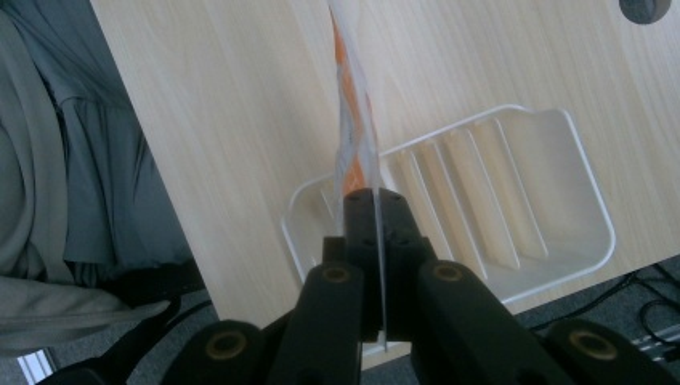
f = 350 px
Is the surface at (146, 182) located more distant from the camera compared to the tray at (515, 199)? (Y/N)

Y

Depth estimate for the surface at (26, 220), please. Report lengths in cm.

37.4

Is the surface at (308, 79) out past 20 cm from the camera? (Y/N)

Y

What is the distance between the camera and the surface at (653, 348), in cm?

101.5

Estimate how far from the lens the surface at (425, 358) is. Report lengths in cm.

6.9

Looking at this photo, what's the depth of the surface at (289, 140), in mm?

356

